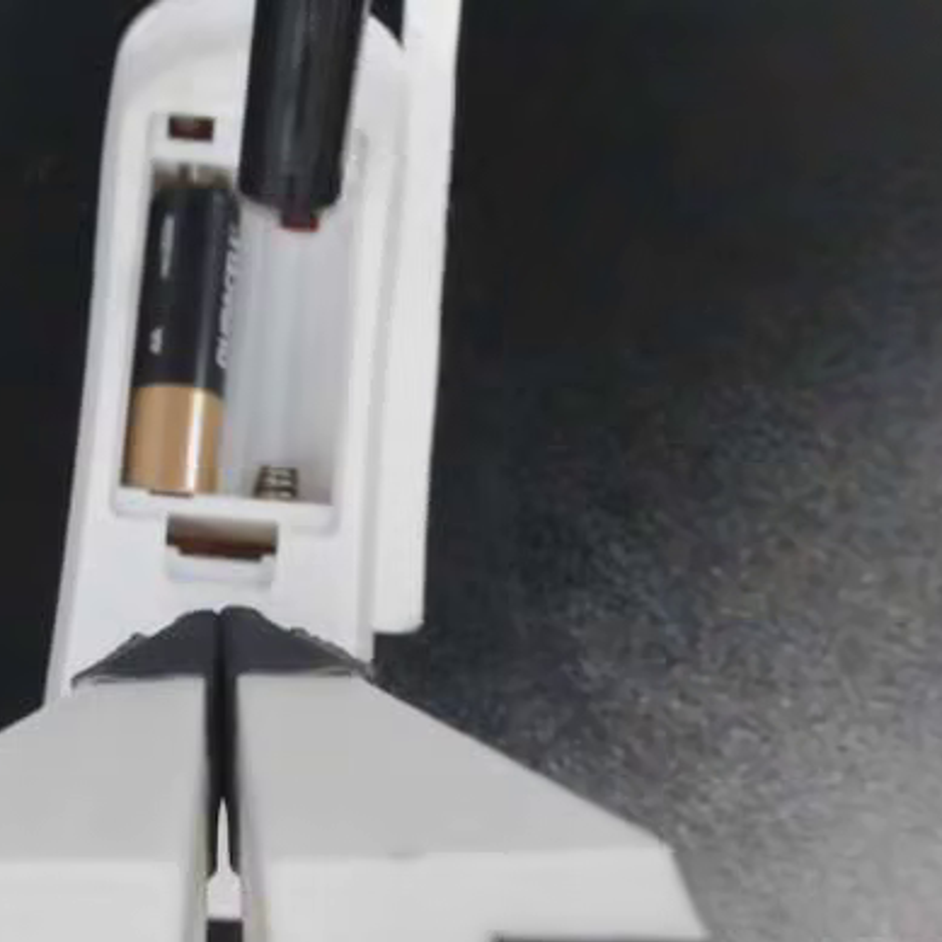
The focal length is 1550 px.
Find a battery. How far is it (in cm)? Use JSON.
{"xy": [190, 231], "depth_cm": 22.2}
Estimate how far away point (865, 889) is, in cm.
23.1
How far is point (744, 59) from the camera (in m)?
0.253
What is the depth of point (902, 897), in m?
0.231
